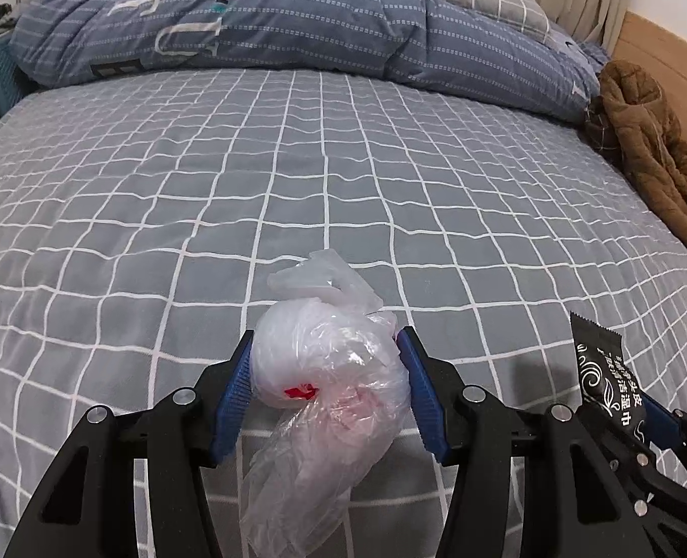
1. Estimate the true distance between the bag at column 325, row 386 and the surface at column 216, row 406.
1.2 inches.
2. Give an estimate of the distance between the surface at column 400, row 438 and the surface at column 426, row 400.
3.1 inches.
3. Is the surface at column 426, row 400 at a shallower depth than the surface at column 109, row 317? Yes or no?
Yes.
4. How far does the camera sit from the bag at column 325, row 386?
3.3 inches.
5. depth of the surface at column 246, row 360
3.7 inches.
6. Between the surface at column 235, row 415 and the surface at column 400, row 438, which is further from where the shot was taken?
The surface at column 400, row 438.
